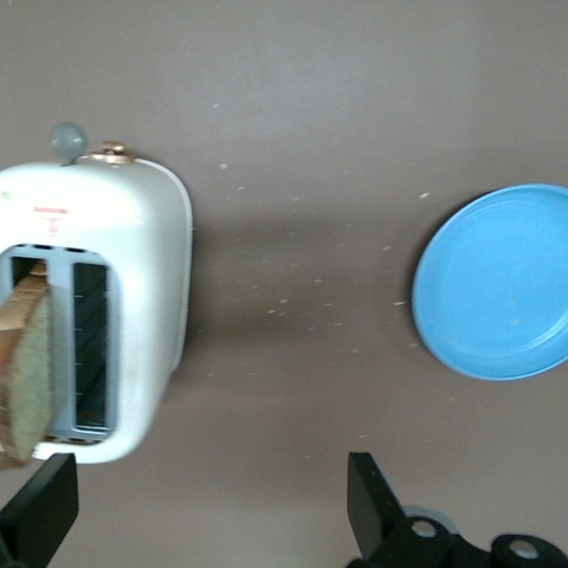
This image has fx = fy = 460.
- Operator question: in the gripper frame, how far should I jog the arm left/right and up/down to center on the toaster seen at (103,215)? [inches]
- Left by 3.1 in, then up by 3.8 in.
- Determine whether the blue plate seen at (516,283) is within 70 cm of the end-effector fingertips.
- Yep.
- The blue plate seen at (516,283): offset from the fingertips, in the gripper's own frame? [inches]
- Right by 11.3 in, then up by 1.6 in, then forward by 12.0 in.
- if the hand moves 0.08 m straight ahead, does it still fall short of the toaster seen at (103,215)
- Yep.
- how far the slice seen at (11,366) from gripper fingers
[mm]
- 154 mm.
